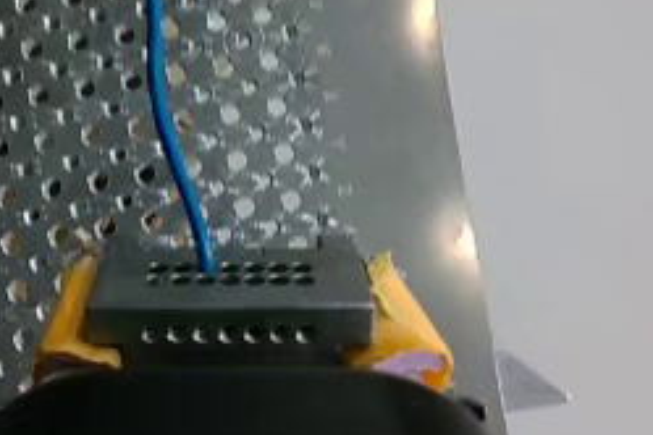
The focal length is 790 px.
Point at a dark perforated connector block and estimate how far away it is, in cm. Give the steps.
Pixel: (279, 310)
Endpoints: (90, 303), (370, 299)
Size in the image = sqrt((370 - 90)^2 + (303 - 299)^2) = 280 px
True size ≈ 3.9 cm
Distance = focal length * true size / size in the image = 790 * 3.9 / 280 = 11.0 cm
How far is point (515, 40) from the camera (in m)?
0.338
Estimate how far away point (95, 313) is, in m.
0.109
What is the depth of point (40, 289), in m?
0.331
